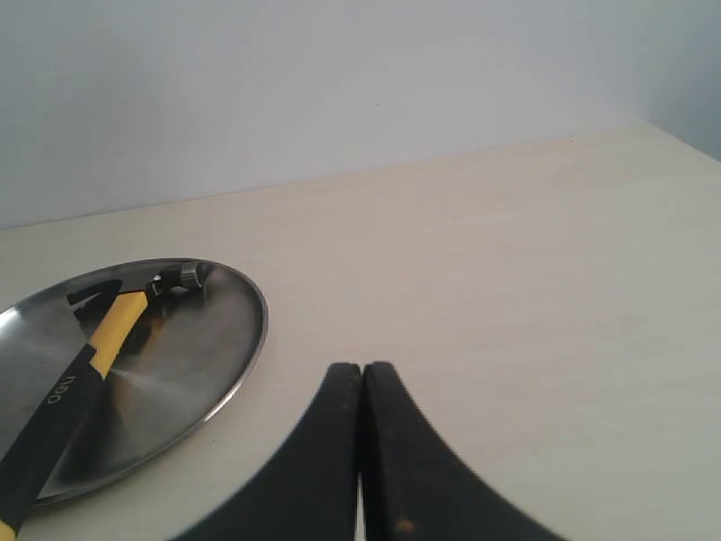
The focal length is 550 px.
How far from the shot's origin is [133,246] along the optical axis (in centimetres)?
62.8

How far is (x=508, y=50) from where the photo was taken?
0.679m

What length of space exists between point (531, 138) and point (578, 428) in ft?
1.603

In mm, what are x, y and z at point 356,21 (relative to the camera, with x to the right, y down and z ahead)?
(-2, -263, 646)

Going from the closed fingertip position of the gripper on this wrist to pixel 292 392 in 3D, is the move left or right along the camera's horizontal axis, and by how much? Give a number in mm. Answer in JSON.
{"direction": "left", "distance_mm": 49}

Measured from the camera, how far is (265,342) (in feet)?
1.479

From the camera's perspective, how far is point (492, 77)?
0.696 metres

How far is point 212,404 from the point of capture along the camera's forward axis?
0.389m

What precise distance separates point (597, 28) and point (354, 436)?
715 millimetres

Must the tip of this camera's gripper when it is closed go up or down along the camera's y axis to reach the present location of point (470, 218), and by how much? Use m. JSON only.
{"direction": "up", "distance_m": 0.066}

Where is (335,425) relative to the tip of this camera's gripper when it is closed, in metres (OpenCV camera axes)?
(-0.005, -0.006, -0.031)

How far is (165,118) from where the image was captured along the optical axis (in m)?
0.692

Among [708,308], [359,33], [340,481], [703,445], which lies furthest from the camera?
[359,33]

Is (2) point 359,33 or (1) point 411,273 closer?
(1) point 411,273

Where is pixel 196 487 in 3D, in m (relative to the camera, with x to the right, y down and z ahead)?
(-0.098, 0.145, 0.340)

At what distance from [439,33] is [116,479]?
1.848 ft

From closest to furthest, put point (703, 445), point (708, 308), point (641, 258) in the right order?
point (703, 445) < point (708, 308) < point (641, 258)

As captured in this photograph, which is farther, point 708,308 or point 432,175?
point 432,175

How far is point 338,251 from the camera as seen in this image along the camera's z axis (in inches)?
21.86

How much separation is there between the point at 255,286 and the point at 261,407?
14.8cm

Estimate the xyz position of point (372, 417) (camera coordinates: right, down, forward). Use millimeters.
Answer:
(2, 28, 93)

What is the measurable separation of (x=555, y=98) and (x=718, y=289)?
0.358 metres

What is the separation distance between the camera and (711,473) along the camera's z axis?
1.015 feet

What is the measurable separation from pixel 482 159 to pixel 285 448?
0.668m

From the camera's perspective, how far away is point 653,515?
11.54 inches

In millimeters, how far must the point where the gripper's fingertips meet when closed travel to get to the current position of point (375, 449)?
32

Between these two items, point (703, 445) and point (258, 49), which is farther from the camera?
point (258, 49)
